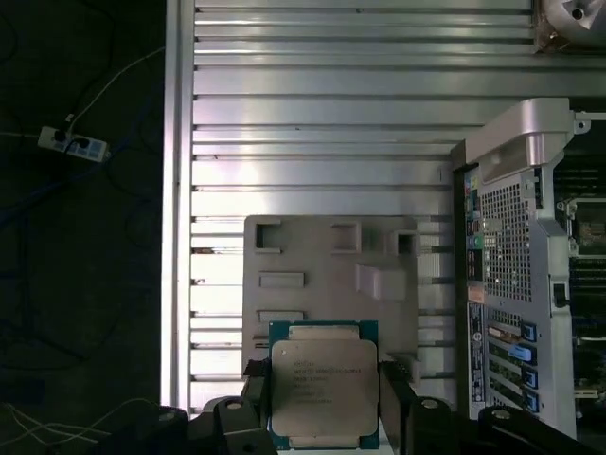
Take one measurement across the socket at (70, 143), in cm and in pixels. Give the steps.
Actual span ≈ 24.4 cm
Opposite edges: (40, 136), (108, 153)
Span in pixels = sqrt((108 - 40)^2 + (153 - 136)^2) = 70 px
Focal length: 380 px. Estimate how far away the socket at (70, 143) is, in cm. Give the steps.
Depth = focal length * actual span / span in pixels = 380 * 24.4 / 70 = 132.5 cm
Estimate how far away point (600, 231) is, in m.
0.460
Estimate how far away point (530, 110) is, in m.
0.318
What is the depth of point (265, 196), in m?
0.477
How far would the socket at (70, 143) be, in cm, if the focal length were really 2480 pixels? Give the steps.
Depth = focal length * actual span / span in pixels = 2480 * 24.4 / 70 = 864.5 cm
